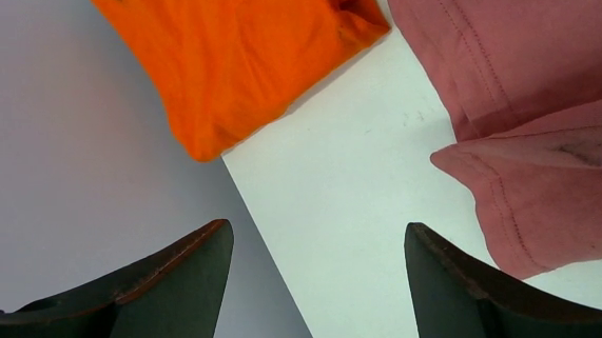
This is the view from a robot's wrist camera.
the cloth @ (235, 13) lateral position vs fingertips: 2.5 inches to the left
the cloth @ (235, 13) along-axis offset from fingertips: 7.3 inches
